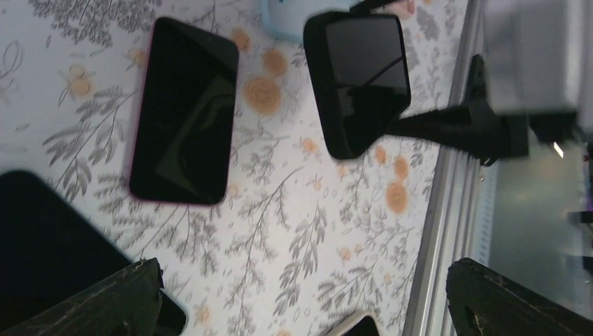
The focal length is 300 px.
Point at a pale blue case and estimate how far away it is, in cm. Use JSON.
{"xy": [284, 28], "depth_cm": 31.3}
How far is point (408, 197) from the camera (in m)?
0.380
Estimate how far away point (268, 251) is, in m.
0.263
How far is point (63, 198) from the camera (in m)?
0.190
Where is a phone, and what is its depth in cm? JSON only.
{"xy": [184, 133], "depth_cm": 23.2}
